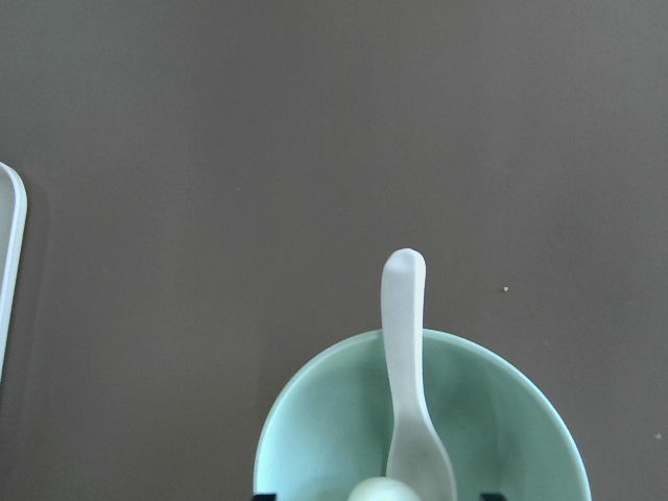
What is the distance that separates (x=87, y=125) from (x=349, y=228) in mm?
204

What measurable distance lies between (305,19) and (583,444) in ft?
0.91

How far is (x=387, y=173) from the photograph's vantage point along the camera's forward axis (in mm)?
268

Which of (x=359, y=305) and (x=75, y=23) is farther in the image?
(x=75, y=23)

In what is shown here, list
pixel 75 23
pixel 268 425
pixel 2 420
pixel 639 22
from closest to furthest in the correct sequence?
pixel 268 425, pixel 639 22, pixel 2 420, pixel 75 23

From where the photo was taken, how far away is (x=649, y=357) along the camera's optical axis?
0.22m

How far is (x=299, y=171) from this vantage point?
28.3 cm

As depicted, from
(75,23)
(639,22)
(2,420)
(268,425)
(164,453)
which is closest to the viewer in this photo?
(268,425)

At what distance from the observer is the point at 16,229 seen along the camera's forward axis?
1.067 ft

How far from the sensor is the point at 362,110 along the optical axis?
0.909ft

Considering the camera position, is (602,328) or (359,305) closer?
(602,328)

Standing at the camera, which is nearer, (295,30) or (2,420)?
(295,30)

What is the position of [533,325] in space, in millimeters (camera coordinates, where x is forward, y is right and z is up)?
(237, 97, -37)

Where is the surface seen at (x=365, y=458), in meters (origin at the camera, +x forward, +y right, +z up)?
(0.237, 0.015, -0.103)

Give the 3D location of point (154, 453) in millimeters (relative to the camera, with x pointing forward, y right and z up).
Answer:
(285, -107, -121)

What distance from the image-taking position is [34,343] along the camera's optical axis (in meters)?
0.32

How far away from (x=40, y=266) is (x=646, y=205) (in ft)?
1.20

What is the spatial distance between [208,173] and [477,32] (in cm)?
17.6

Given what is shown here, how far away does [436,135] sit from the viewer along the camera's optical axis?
10.35 inches

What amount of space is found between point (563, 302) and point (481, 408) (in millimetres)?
67

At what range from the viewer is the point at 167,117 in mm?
315

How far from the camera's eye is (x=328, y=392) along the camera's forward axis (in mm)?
222

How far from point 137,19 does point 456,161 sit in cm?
24.3
